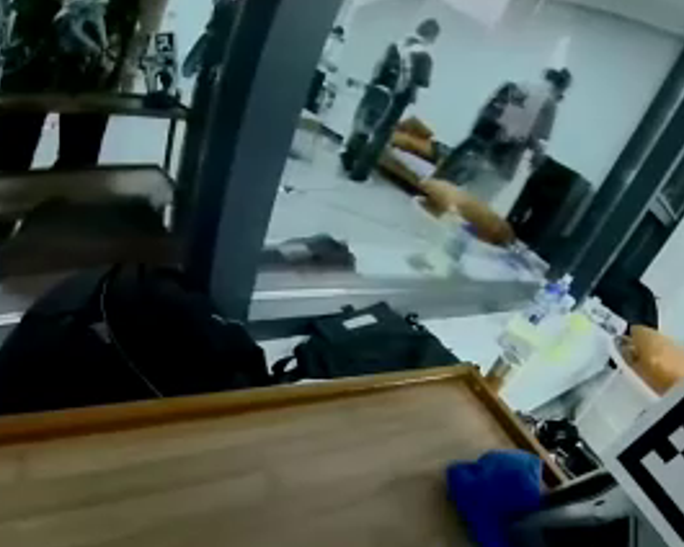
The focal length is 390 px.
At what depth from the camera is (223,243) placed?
574 millimetres

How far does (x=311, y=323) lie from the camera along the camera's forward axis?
806mm

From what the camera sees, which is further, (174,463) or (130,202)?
(130,202)

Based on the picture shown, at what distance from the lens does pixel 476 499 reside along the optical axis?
22.8 centimetres

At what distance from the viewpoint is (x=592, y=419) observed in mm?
1349

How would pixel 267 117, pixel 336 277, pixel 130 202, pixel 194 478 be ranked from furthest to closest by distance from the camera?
1. pixel 336 277
2. pixel 130 202
3. pixel 267 117
4. pixel 194 478

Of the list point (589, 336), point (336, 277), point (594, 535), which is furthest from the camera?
point (589, 336)

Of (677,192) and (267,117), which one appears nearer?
(267,117)

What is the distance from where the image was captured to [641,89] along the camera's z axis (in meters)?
1.297

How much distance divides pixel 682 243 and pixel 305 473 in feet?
9.050

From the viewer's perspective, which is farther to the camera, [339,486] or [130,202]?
[130,202]

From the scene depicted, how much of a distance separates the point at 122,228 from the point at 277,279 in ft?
1.107

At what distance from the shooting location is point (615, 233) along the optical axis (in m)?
1.527

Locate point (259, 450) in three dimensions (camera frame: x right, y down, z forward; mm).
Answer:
(-58, 113, 240)

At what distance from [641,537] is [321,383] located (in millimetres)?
236

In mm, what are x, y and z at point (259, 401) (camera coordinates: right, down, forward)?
(-60, 87, 266)

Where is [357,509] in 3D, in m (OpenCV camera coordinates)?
(0.005, 0.151, 0.221)

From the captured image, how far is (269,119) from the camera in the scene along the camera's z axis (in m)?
0.513

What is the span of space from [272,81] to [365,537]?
1.639 ft

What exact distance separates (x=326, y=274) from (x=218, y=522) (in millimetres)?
820

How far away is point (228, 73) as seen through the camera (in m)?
0.540

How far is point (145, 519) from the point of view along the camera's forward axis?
181 mm

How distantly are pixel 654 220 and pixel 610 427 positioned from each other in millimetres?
1303
